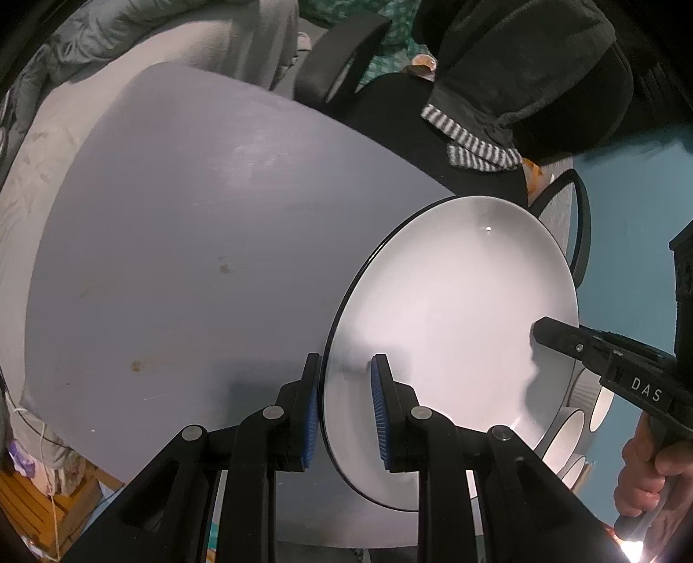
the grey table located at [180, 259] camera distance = 18 cm
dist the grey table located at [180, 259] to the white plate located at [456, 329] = 19 cm
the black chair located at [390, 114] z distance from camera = 42 cm
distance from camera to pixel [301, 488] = 19 cm
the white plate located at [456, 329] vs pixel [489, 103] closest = The white plate located at [456, 329]
